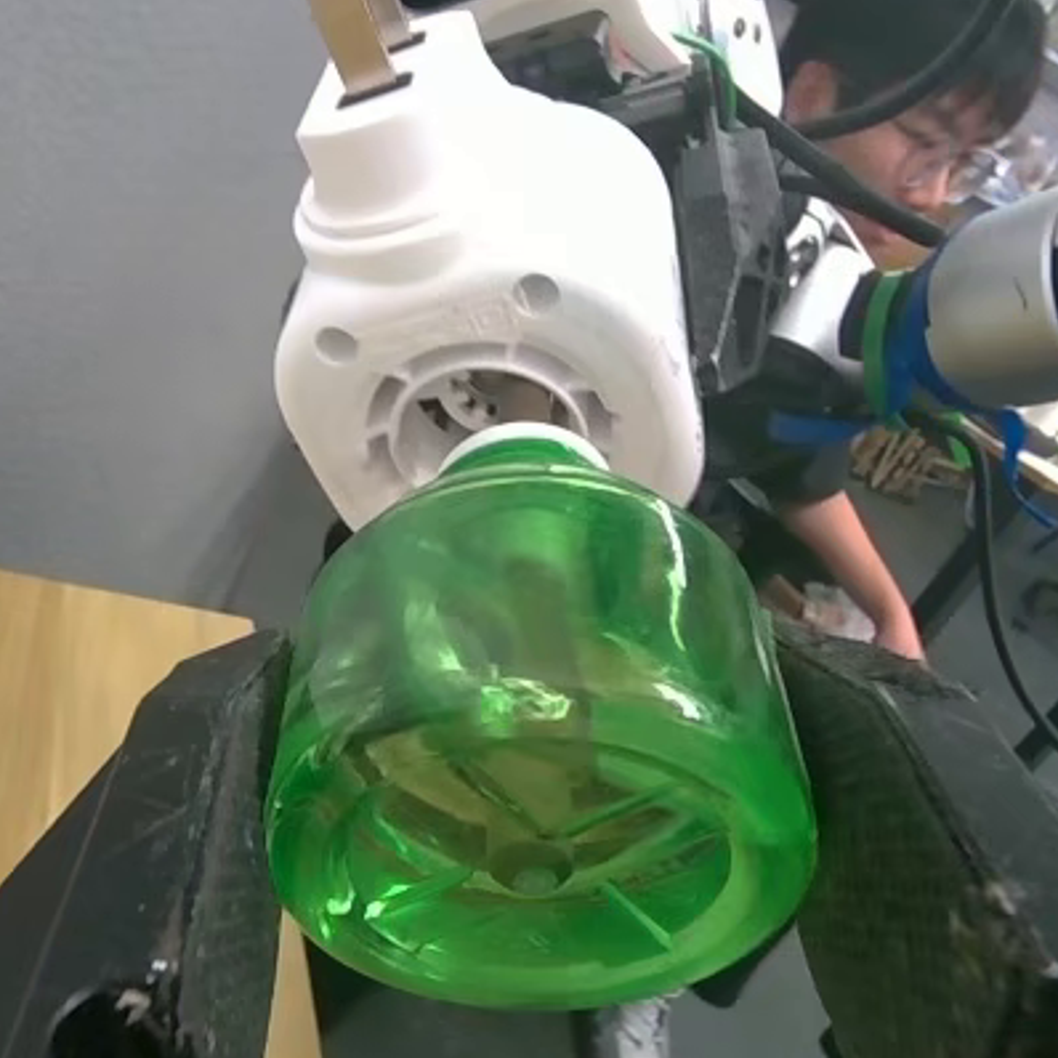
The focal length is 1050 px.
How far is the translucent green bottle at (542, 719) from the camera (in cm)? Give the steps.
True size ≈ 4.1 cm
Edges: (271, 786), (775, 663)
Apparent size = √((775 − 271)² + (786 − 663)²) = 519 px
Depth = focal length × true size ÷ apparent size = 1050 × 4.1 ÷ 519 = 8.3 cm
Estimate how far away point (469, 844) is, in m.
0.084
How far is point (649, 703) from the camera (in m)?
0.074
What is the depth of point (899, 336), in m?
0.345
